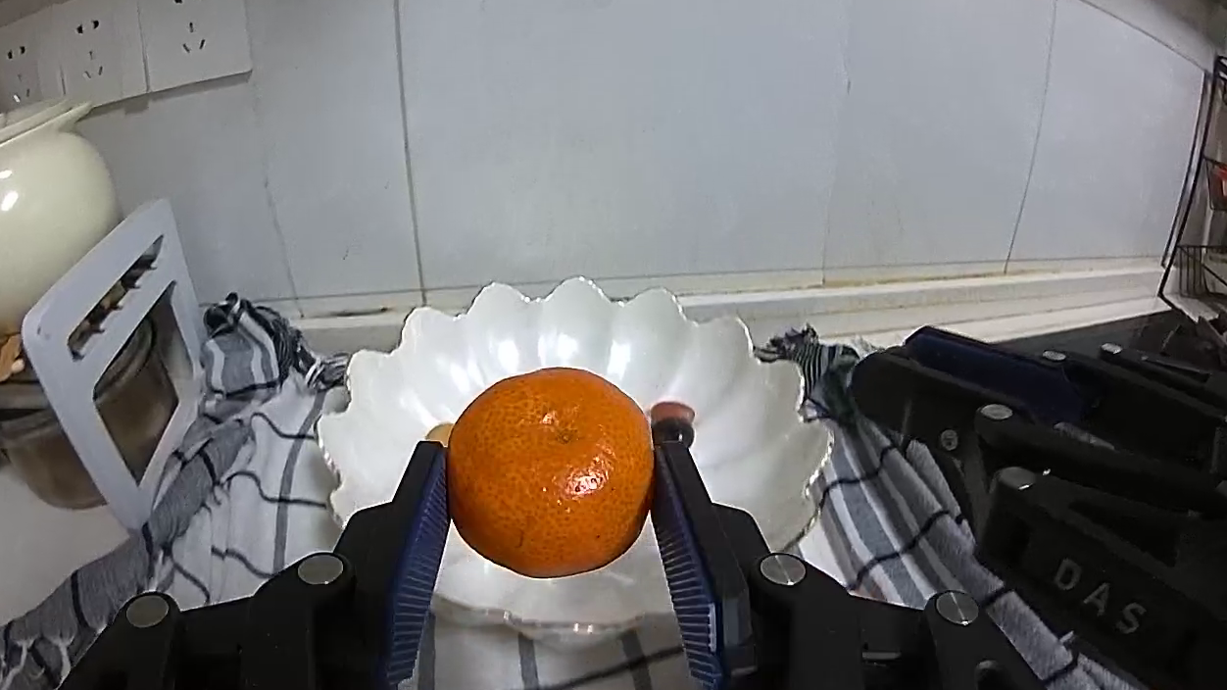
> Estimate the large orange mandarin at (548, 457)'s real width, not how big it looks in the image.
Approx. 3.9 cm
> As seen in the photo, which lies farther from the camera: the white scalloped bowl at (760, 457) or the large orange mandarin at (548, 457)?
The white scalloped bowl
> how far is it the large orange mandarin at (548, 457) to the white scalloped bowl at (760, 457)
Approx. 27.3 cm
